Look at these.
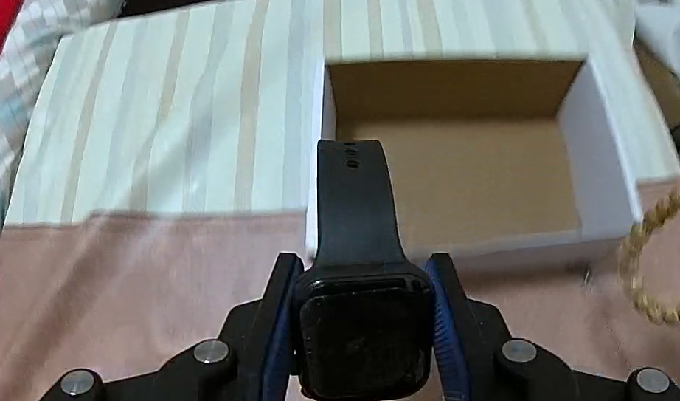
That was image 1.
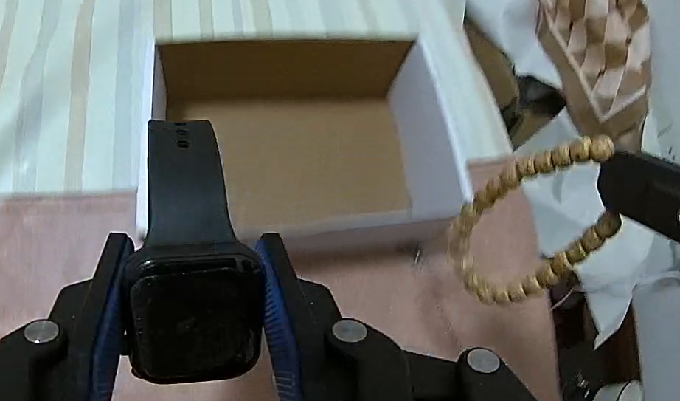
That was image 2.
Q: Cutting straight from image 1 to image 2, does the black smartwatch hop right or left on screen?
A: left
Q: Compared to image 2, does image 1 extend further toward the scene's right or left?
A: left
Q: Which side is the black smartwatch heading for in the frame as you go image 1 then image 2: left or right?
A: left
